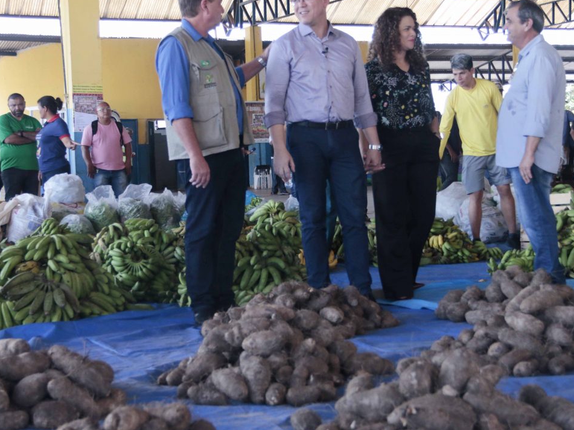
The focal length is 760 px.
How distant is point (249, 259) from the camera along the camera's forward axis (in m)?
5.05

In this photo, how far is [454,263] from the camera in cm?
635

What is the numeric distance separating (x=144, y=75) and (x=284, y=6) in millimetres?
4133

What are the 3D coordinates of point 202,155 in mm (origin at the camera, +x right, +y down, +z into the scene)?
(-429, -301, 3847)

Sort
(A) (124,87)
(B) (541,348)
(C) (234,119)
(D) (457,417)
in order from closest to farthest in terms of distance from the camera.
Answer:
1. (D) (457,417)
2. (B) (541,348)
3. (C) (234,119)
4. (A) (124,87)

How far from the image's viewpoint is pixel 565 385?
277cm

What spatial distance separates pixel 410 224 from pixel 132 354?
196 cm

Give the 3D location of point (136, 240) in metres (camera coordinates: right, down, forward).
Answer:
(-1.06, 0.18, 5.32)

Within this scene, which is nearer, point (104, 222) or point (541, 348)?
point (541, 348)

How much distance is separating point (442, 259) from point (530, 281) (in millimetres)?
2454

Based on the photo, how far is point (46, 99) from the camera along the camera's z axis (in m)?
8.44

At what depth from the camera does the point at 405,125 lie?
4433mm

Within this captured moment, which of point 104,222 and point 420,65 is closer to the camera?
point 420,65

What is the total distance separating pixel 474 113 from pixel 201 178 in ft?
11.3

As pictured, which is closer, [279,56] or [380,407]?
[380,407]

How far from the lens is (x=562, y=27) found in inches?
980

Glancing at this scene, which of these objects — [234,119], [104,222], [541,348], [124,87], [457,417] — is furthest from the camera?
[124,87]

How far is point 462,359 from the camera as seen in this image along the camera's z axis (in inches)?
89.4

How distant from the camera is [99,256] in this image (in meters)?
5.46

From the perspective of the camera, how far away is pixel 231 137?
399 cm

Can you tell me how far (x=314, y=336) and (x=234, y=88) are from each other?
64.6 inches

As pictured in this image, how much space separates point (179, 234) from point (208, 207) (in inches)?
68.3

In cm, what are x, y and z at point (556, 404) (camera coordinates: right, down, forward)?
(80, 56, 224)
